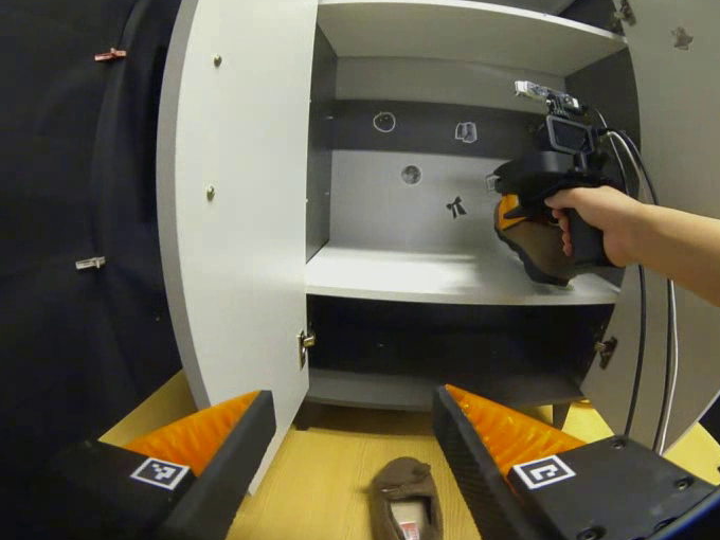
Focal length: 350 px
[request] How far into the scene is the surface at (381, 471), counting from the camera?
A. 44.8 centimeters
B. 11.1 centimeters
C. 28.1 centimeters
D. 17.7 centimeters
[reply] A. 44.8 centimeters
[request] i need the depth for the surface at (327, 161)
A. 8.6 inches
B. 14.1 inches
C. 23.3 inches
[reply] C. 23.3 inches
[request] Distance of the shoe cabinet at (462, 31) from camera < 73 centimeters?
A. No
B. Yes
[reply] B. Yes
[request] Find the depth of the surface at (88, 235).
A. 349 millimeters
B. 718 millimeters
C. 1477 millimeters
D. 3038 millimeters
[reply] B. 718 millimeters
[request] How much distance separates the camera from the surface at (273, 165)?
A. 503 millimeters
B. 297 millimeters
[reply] B. 297 millimeters
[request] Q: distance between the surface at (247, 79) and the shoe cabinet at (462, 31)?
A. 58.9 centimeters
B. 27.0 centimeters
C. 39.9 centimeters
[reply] C. 39.9 centimeters
